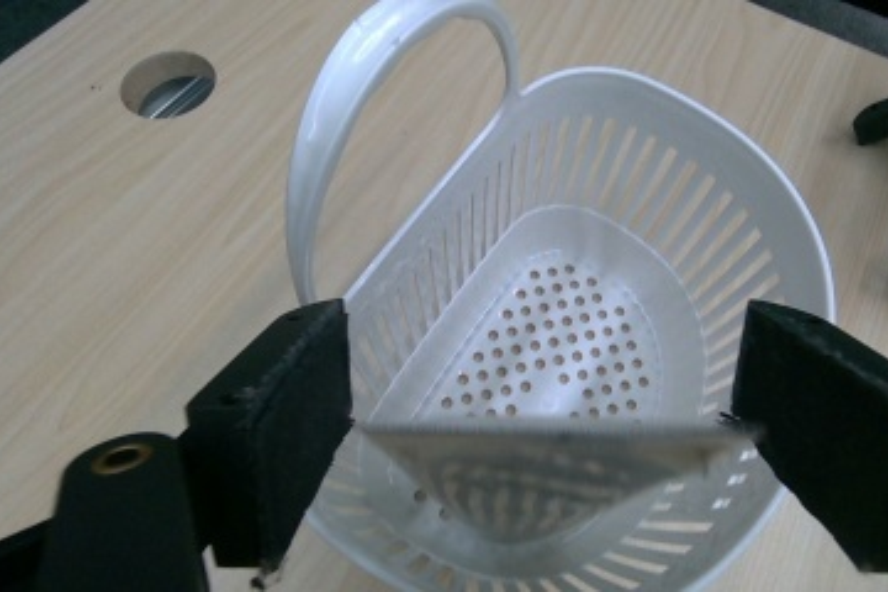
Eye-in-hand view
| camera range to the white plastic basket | 24.6 cm. |
